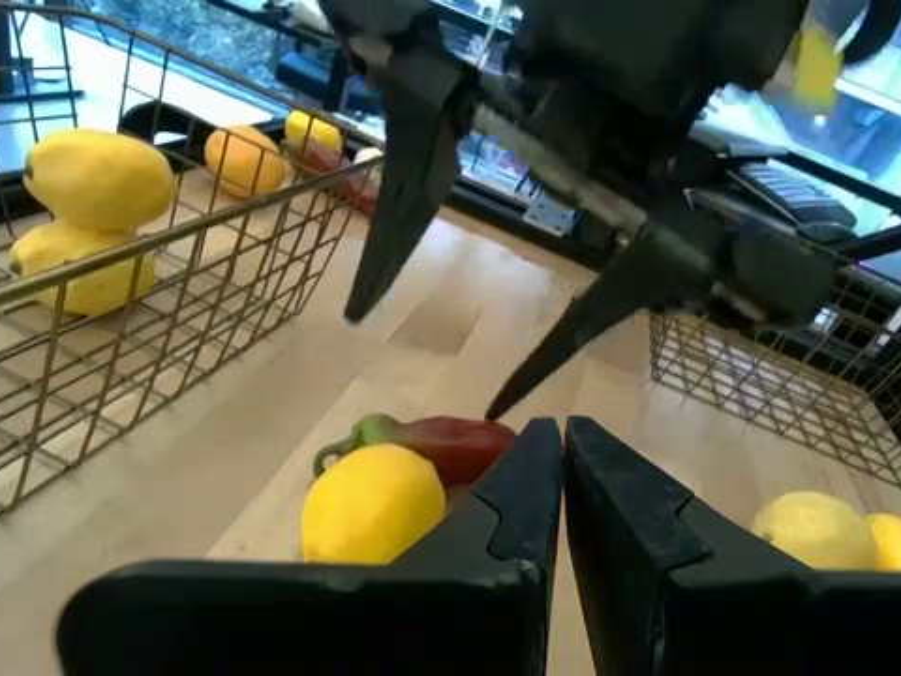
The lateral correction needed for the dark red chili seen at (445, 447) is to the left.
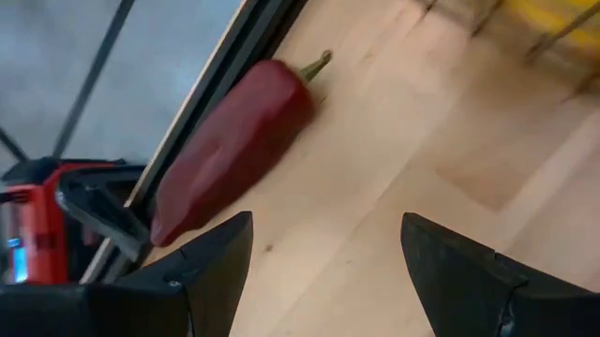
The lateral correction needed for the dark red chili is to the left.
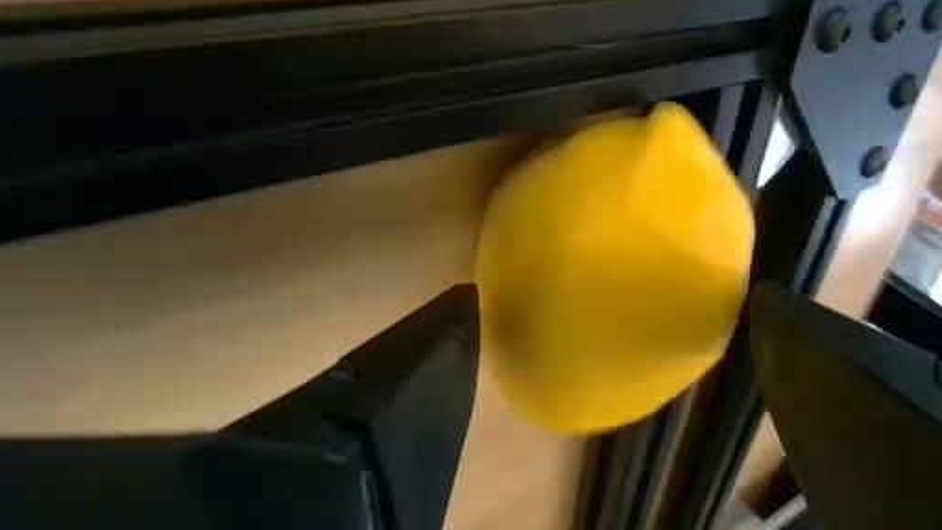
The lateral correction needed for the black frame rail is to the left.
